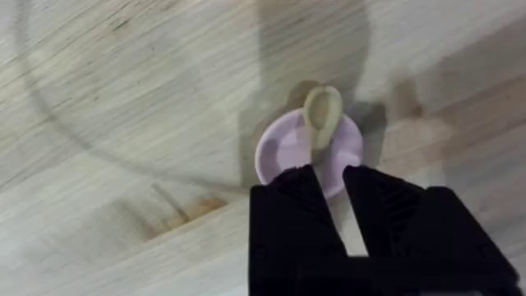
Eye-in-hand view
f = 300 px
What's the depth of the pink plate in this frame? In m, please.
0.217
